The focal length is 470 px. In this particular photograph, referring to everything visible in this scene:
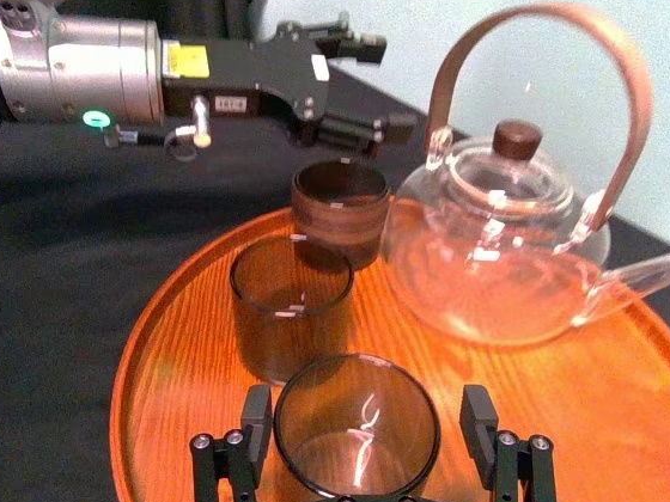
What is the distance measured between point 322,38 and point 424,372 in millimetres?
234

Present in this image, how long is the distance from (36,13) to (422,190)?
0.737 ft

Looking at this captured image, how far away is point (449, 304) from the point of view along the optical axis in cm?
28.6

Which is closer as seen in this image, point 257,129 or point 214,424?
point 214,424

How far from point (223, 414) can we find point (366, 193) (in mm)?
192

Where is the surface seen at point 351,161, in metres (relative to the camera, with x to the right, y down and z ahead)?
(0.013, -0.069, 0.364)

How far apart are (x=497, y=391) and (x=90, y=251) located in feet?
0.997

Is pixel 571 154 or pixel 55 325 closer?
pixel 55 325

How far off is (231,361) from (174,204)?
0.192 m

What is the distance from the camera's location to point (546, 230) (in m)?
0.266

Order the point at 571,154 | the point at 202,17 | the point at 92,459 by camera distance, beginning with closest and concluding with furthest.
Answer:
the point at 92,459, the point at 571,154, the point at 202,17

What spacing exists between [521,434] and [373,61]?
268 mm

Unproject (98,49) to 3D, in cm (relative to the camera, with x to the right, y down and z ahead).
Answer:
(-12.4, -10.6, 25.1)

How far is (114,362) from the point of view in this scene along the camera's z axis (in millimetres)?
278

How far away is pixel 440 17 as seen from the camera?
1.847ft

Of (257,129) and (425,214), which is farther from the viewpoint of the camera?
(257,129)

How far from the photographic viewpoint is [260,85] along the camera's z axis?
284 millimetres

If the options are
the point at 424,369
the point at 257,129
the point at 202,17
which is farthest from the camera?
the point at 202,17

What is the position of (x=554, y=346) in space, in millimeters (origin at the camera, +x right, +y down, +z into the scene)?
(143, 62, 299)

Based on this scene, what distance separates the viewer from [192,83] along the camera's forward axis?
271 mm

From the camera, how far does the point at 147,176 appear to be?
0.455 m

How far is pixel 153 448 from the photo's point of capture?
0.233 meters

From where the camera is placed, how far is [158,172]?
0.461 m
